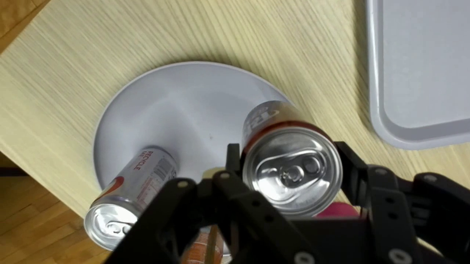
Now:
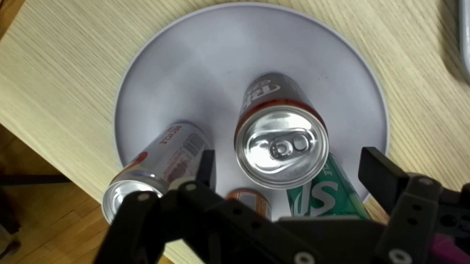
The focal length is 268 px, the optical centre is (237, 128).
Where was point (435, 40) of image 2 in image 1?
[353, 100]
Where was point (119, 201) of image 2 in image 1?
[99, 218]
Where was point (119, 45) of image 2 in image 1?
[102, 80]
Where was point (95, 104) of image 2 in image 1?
[76, 126]
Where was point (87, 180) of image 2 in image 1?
[63, 189]
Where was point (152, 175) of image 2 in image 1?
[127, 200]
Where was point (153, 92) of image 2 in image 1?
[130, 121]
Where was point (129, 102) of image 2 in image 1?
[108, 128]
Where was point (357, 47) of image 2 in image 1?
[297, 100]
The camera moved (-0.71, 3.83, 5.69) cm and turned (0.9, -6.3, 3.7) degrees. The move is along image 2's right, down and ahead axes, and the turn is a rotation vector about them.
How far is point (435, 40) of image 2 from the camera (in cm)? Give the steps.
Same point in image 1: (353, 100)
Lens distortion: small
With the camera's turn undone = (353, 100) rotated by (-0.9, 6.3, -3.7) degrees = (388, 94)
Shift in y = 94 - 40 = 54 px
Pixels from centre = 94 - 128 = -34 px
Depth = (focal length × move down - pixels from centre × move ahead) / shift = (268 × 3.83 - (-34) × 5.69) / 54 = (1026.44 - (-193.46)) / 54 = 1219.9 / 54 = 22.6 cm
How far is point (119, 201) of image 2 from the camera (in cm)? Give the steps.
Same point in image 1: (99, 218)
Lens distortion: small
With the camera's turn undone = (99, 218) rotated by (-0.9, 6.3, -3.7) degrees = (140, 226)
Shift in y = 226 - 201 = 25 px
Pixels from centre = 226 - 128 = 98 px
Depth = (focal length × move down - pixels from centre × move ahead) / shift = (268 × 3.83 - 98 × 5.69) / 25 = (1026.44 - 557.62) / 25 = 468.82 / 25 = 18.8 cm
